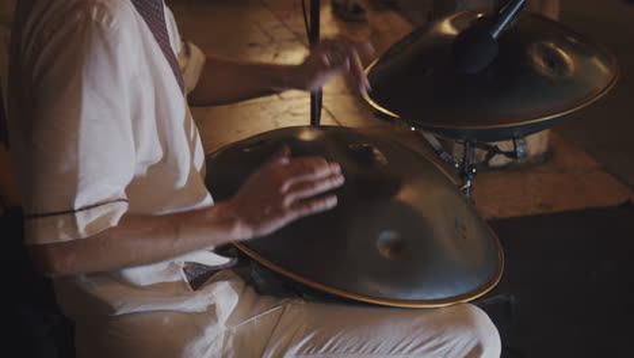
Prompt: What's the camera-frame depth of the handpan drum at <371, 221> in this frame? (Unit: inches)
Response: The depth is 60.1 inches.

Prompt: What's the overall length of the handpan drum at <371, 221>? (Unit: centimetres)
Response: Roughly 50.0 centimetres.

